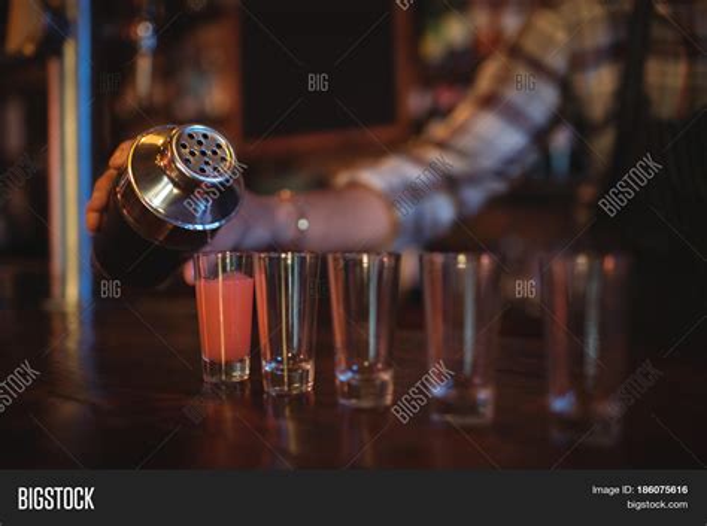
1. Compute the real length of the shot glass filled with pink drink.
8.8 centimeters
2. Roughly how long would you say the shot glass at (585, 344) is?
11.0 centimeters
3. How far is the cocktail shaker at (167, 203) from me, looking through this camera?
75.8 centimeters
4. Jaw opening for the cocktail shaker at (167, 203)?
7.7 centimeters
